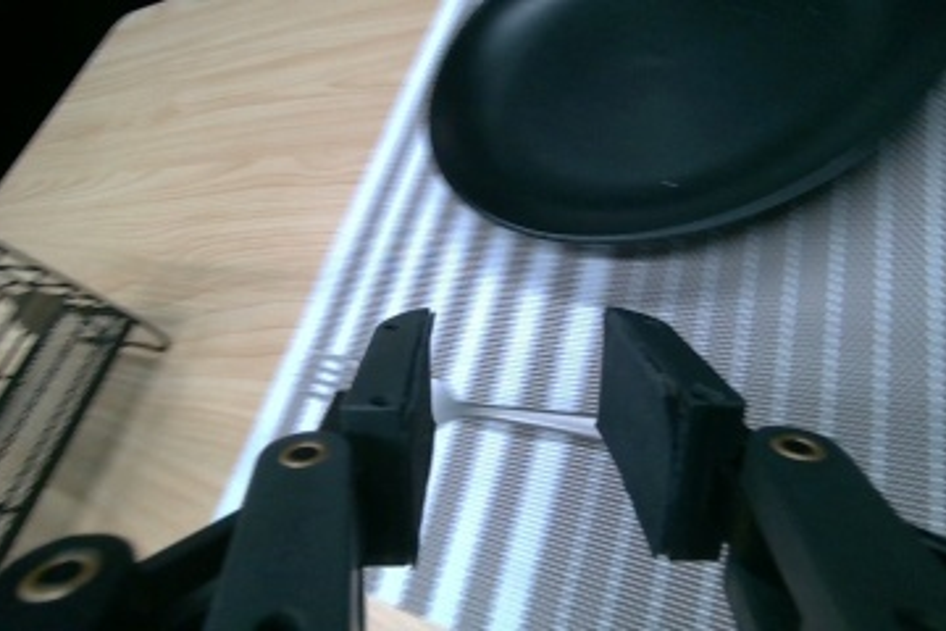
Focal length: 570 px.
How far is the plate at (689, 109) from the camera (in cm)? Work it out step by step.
Real size: about 18.2 cm
Opposite edges: (432, 120), (905, 120)
Size in the image = 905 - 432 = 473 px
Distance = focal length * real size / size in the image = 570 * 18.2 / 473 = 21.9 cm
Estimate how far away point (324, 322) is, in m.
0.276
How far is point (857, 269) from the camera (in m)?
0.181
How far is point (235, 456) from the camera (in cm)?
26.2
